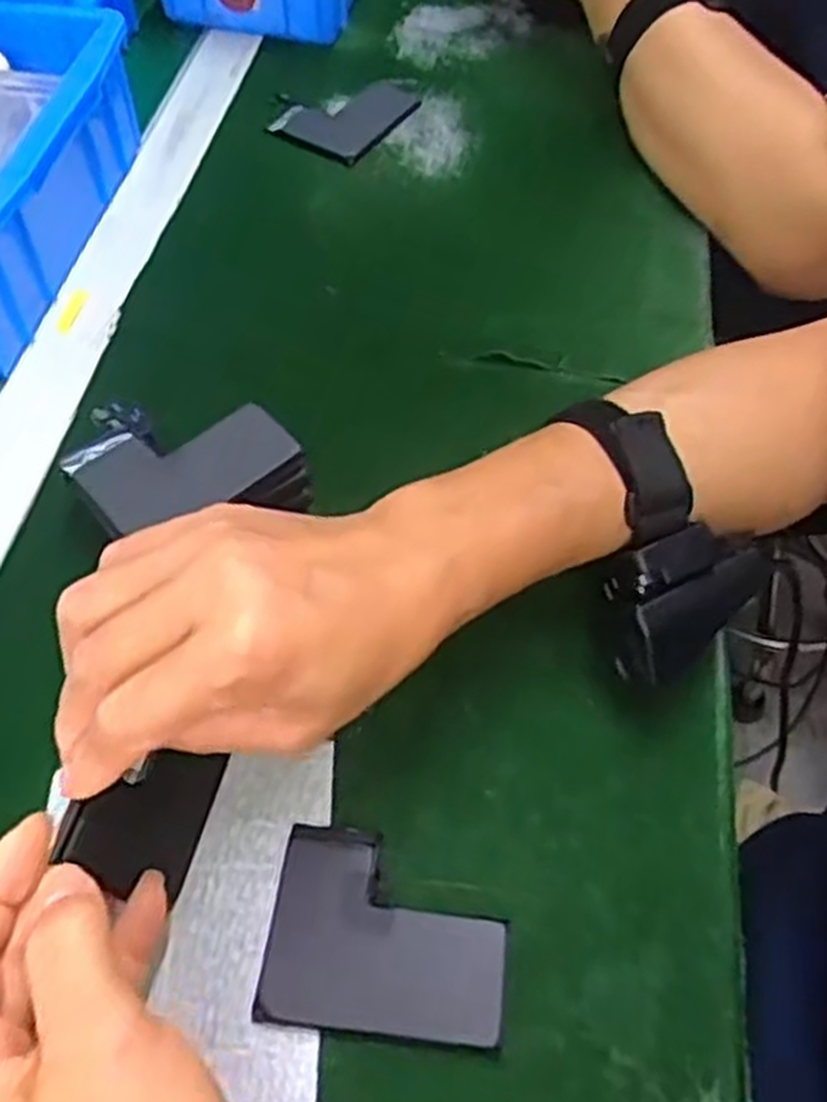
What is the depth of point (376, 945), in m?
0.30
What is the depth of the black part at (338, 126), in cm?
62.7
